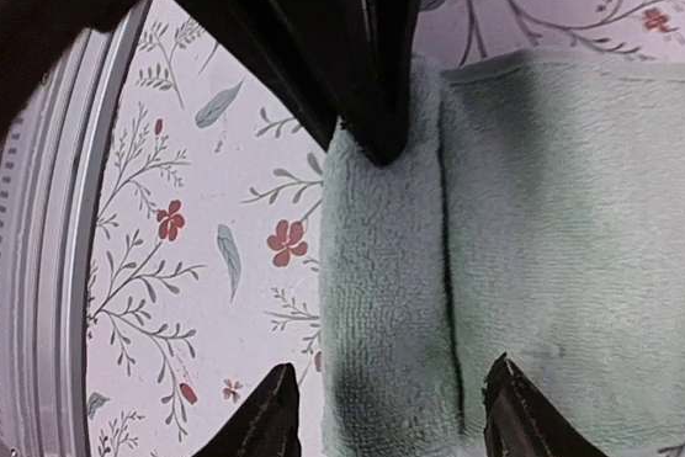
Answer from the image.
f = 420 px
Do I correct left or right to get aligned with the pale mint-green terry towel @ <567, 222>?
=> right
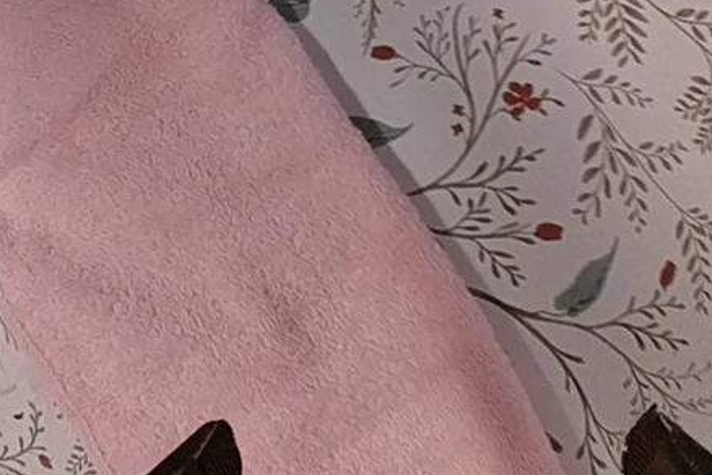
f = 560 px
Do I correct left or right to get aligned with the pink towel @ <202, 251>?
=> left
